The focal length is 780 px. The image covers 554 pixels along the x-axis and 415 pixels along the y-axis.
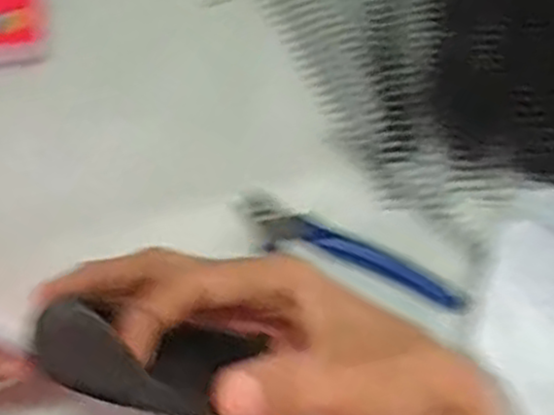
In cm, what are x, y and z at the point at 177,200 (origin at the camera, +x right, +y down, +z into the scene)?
(-5.5, -0.4, 42.5)

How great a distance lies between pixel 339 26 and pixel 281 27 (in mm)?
34

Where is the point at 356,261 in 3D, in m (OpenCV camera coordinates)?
(0.041, 0.030, 0.424)

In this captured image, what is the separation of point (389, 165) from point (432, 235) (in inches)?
1.79

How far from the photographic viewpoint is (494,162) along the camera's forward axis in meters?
0.44

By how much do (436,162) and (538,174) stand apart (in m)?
0.05

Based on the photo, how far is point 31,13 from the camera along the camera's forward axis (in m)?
0.43

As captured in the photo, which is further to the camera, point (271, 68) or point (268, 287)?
point (271, 68)

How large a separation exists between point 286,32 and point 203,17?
1.93 inches

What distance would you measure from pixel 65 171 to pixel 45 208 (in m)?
0.02

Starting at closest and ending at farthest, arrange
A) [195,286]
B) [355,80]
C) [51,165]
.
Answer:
[195,286] → [51,165] → [355,80]

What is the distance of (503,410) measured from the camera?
0.39 metres

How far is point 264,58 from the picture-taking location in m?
0.46

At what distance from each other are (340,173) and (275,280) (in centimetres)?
15.9

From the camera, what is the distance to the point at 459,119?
1.473 feet

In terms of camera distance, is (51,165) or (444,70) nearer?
(51,165)

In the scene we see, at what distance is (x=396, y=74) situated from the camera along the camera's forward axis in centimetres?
45.7

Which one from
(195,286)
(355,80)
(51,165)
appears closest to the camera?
(195,286)

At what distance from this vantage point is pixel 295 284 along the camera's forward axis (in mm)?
295

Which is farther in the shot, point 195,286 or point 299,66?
point 299,66

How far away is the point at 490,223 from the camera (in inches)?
17.00

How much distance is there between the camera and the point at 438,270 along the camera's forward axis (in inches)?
16.72

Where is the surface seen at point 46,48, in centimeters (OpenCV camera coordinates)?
(-13.1, -9.0, 43.0)
